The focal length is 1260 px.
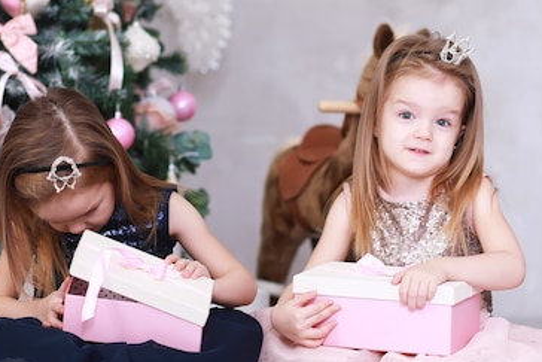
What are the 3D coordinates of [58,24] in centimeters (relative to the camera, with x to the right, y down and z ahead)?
(-56, -41, 337)

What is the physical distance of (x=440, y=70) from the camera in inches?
103

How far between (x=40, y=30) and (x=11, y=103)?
21cm

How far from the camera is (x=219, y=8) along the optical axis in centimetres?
446

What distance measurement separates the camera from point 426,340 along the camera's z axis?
237 centimetres

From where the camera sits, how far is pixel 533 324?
14.2 feet

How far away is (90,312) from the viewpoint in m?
2.35

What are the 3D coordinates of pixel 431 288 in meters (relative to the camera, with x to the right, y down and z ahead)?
(0.30, 0.20, 2.35)

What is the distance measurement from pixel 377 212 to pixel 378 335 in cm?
36

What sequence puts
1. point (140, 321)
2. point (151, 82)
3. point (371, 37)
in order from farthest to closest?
point (371, 37)
point (151, 82)
point (140, 321)

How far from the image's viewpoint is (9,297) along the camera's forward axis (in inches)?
103

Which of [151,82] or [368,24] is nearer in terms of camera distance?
[151,82]

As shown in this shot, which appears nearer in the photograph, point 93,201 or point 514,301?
point 93,201

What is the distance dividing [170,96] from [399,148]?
1.20 meters

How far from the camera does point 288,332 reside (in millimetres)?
2459

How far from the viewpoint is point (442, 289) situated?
2.35 metres

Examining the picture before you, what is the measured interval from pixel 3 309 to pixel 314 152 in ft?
5.05

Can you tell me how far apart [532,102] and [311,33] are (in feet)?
2.78

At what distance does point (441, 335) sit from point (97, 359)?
0.64 m

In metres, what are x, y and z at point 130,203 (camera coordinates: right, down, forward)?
(-0.29, 0.05, 2.60)

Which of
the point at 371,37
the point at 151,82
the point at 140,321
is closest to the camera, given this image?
the point at 140,321

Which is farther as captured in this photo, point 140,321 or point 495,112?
point 495,112

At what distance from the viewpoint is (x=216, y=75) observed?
15.1ft
